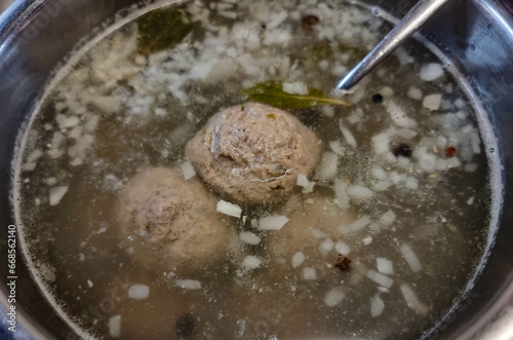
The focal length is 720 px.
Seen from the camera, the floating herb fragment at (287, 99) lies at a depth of 32.4 centimeters.
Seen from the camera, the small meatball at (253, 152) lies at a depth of 29.3 centimeters.
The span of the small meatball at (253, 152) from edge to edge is 5.5 centimeters.
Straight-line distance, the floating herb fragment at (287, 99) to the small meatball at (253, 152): 4.2 centimeters.
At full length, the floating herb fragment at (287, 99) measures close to 5.0 centimeters.
